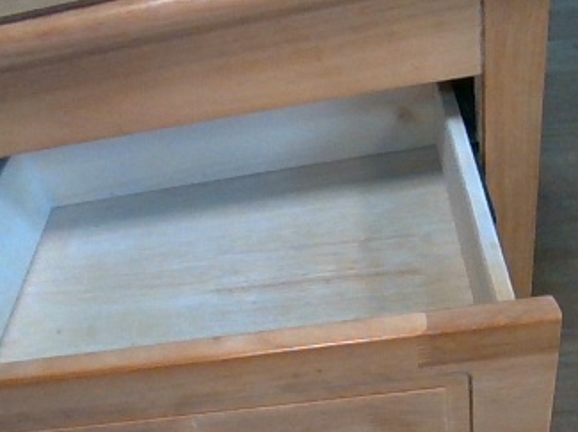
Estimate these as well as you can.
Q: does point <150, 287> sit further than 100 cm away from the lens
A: No
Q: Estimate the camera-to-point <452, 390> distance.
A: Approximately 32.4 cm
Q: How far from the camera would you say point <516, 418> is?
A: Approximately 33.8 cm
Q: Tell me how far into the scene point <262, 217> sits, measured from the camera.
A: Approximately 54.7 cm
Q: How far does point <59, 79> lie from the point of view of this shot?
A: Approximately 44.3 cm
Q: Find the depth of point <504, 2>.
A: Approximately 40.8 cm
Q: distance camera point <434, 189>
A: Approximately 52.9 cm
